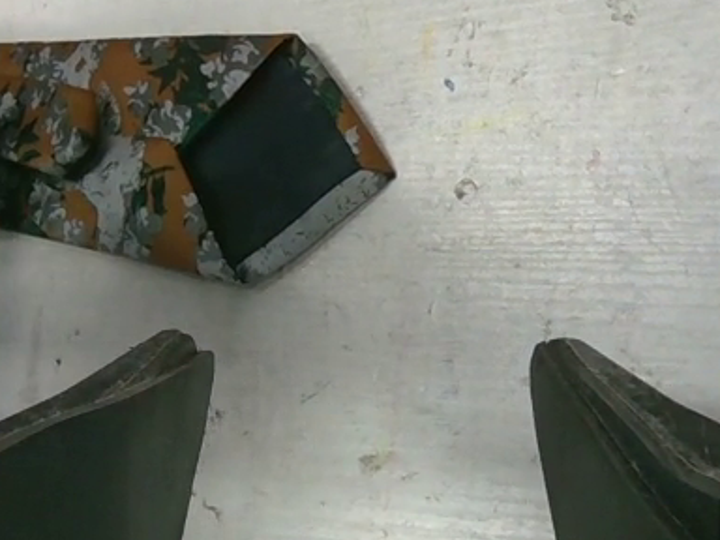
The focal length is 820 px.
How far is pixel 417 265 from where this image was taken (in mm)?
233

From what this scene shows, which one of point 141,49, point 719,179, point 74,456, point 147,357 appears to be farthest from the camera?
point 141,49

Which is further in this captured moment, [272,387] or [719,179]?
[272,387]

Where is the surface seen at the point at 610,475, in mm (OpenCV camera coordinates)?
(31, 26, 101)

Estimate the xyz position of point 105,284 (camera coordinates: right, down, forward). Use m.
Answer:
(-0.087, 0.005, 0.283)

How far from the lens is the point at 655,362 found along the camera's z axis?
0.20 m

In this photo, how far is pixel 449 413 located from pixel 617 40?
111 mm

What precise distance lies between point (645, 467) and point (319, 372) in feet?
0.53

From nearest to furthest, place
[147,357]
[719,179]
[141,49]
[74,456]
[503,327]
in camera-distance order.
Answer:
[74,456]
[147,357]
[719,179]
[503,327]
[141,49]

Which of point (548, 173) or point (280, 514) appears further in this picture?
point (280, 514)

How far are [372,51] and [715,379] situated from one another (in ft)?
0.44

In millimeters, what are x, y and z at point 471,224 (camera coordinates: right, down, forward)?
(31, -13, 227)

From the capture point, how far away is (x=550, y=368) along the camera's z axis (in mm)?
136

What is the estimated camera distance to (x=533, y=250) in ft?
0.72

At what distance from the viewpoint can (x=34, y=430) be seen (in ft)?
0.31

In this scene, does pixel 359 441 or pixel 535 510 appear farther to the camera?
pixel 359 441

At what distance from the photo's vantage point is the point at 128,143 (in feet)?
0.88

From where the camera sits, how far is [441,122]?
0.23 metres

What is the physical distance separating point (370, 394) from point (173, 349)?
111mm

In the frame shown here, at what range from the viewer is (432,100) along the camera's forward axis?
235 millimetres

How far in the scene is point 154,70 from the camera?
0.27 meters

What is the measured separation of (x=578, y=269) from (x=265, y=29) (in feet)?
0.42

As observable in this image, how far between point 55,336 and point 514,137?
0.574ft
